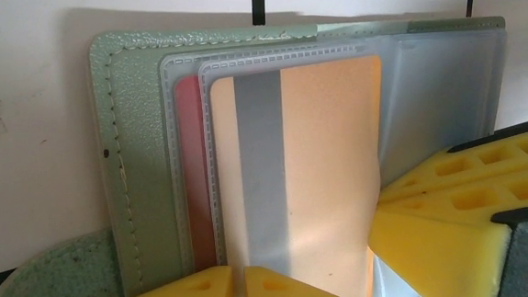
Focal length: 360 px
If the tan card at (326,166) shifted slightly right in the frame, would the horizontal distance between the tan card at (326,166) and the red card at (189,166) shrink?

no

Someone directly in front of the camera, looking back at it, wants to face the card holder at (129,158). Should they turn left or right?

right

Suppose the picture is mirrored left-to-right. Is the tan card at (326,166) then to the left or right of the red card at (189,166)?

left

